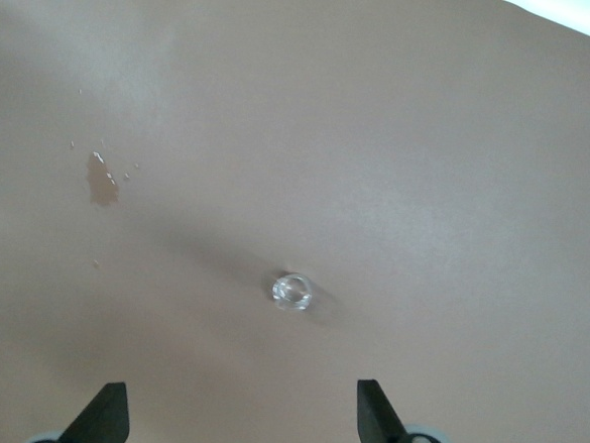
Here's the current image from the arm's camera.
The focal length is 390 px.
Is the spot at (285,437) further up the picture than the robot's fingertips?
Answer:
No.
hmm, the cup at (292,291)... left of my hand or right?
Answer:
It's right for the cup at (292,291).
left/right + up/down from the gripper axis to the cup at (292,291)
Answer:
It's 50 mm right and 61 mm down.
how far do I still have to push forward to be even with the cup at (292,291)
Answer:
425 mm from the fingertips.
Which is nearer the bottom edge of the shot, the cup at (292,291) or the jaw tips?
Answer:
The jaw tips are closer to the bottom edge than the cup at (292,291).
